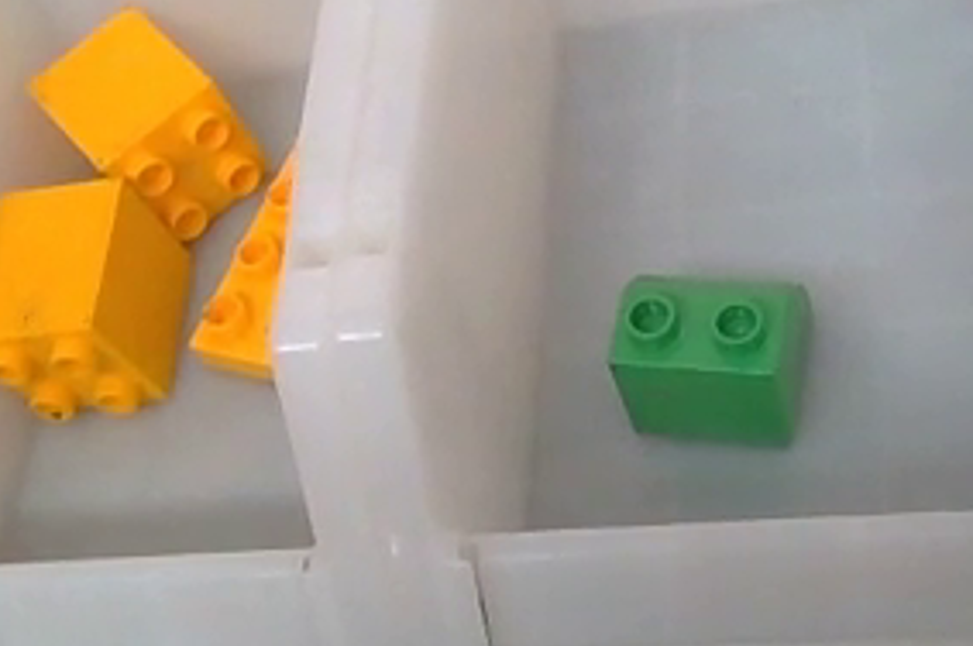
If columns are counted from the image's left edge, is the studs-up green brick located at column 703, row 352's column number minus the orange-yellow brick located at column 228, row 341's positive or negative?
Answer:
positive
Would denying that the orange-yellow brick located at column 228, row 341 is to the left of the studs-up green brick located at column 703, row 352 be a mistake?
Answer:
yes
